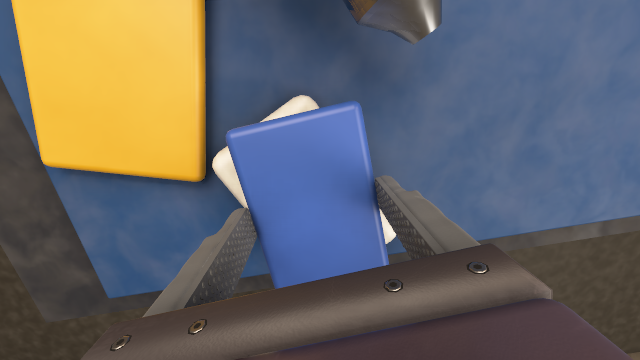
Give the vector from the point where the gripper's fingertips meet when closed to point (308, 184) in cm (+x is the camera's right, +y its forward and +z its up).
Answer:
(-0.4, -1.0, 1.7)

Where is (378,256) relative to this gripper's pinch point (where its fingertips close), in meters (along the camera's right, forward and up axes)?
(0.047, 0.007, -0.036)

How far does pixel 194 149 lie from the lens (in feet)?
0.690

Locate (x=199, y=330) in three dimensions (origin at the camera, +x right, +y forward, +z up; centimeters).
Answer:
(-3.0, 6.5, -3.7)

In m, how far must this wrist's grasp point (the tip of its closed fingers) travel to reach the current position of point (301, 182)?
0.022

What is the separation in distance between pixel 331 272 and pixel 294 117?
115 mm

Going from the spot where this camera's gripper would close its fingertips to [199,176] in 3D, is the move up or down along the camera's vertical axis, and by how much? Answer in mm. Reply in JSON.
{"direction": "up", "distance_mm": 23}

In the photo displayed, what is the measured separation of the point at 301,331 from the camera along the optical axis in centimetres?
5.8

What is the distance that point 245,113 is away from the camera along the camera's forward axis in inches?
8.55

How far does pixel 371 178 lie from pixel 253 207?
0.082m

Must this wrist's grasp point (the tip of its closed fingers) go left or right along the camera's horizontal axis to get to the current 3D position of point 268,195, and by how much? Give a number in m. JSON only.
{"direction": "left", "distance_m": 0.031}

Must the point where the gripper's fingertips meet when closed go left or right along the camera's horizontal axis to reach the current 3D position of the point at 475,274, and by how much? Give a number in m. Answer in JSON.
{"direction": "right", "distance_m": 0.041}

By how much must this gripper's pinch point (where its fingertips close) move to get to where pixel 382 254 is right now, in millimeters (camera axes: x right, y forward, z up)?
(50, 7, -35)

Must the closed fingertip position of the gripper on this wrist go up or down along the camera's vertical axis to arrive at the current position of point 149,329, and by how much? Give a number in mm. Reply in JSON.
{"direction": "down", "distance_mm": 20}

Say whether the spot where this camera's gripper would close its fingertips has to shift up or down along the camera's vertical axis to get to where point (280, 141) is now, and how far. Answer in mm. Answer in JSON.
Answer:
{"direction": "up", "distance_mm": 44}

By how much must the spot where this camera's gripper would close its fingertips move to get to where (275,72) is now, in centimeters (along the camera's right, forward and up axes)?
(-3.1, 2.4, 10.5)

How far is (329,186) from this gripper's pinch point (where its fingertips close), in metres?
0.021

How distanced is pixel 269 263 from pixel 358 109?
124mm

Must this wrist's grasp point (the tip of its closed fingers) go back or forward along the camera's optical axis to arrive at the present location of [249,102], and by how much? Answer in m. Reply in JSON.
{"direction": "forward", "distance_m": 0.030}

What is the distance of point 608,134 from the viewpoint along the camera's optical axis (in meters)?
0.231
